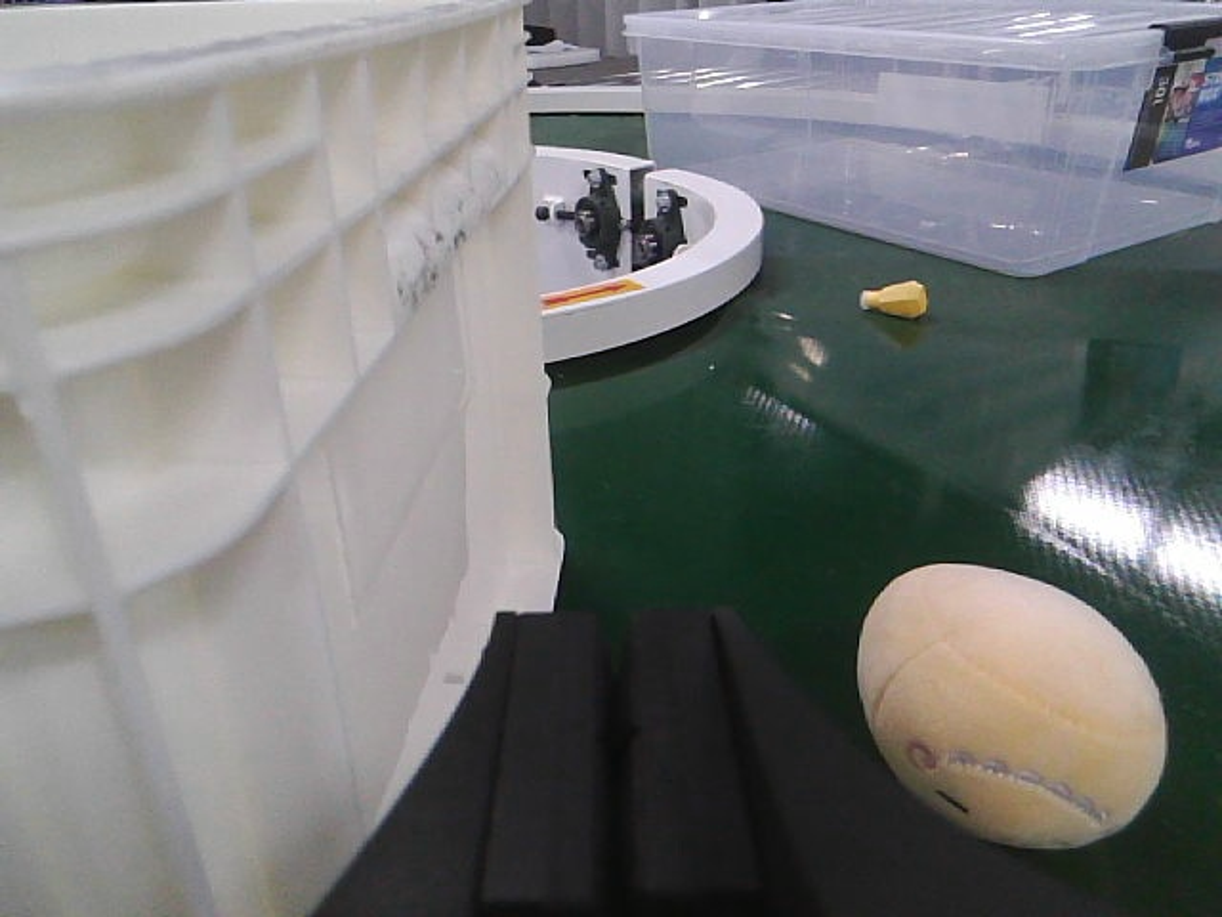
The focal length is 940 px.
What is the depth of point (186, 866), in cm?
12.1
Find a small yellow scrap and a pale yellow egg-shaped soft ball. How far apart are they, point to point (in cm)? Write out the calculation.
Small yellow scrap: at (896, 298), depth: about 66.0 cm
Pale yellow egg-shaped soft ball: at (1011, 707), depth: about 24.4 cm
Gap in the image plane: about 18.8 cm
Depth gap = 66.0 - 24.4 = 41.6 cm
Total distance = sqrt(gap in the image plane^2 + depth gap^2) = sqrt(18.8^2 + 41.6^2) = 45.7 cm
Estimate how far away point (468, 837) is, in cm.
7.4
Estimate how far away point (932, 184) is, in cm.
77.2
